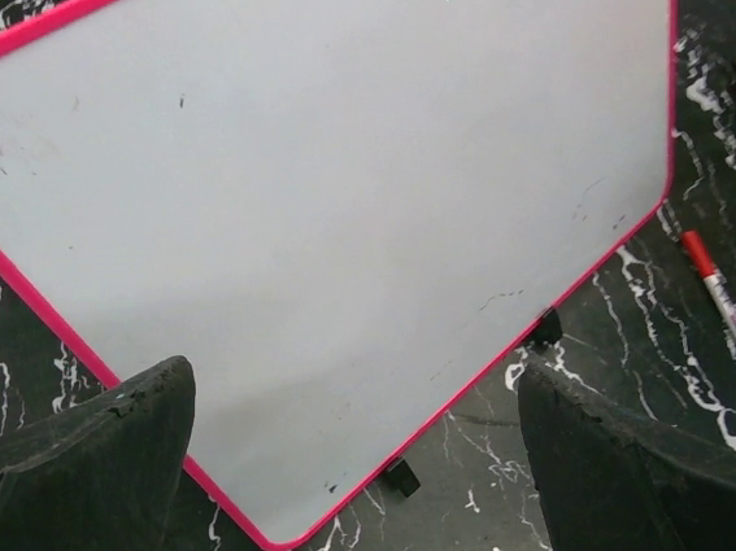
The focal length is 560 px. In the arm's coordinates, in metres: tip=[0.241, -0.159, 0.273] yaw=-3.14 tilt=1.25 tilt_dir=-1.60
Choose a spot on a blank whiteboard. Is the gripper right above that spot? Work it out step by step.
Blank whiteboard: at (291, 186)
Spot straight below the gripper: (326, 455)
Offset right in the picture ≈ -0.023 m
Offset up in the picture ≈ 0.101 m
Picture right, in the arm's axes = (cos(yaw), sin(yaw)) = (cos(-3.14), sin(-3.14)) = (-1.000, -0.002)
Picture up, in the arm's axes = (-sin(yaw), cos(yaw)) = (0.002, -1.000)
Move = offset right × picture right + offset up × picture up = -0.023 × (-1.000, -0.002) + 0.101 × (0.002, -1.000) = (0.023, -0.101) m
Goal = tip + move = (0.241, -0.159) + (0.023, -0.101) = (0.264, -0.260) m
Distance to move = √(0.023² + (-0.101)²) = 0.104 m
Lined up (within 0.02 m)? 0.104 ≥ 0.02, so no
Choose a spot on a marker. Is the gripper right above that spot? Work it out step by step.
Marker: at (692, 241)
Spot straight below the gripper: (326, 455)
Offset right in the picture ≈ 0.307 m
Offset up in the picture ≈ 0.187 m
Picture right, in the arm's axes = (cos(yaw), sin(yaw)) = (cos(-3.14), sin(-3.14)) = (-1.000, -0.002)
Picture up, in the arm's axes = (-sin(yaw), cos(yaw)) = (0.002, -1.000)
Move = offset right × picture right + offset up × picture up = 0.307 × (-1.000, -0.002) + 0.187 × (0.002, -1.000) = (-0.307, -0.188) m
Goal = tip + move = (0.241, -0.159) + (-0.307, -0.188) = (-0.066, -0.347) m
Distance to move = √((-0.307)² + (-0.188)²) = 0.360 m
Lined up (within 0.02 m)? 0.360 ≥ 0.02, so no
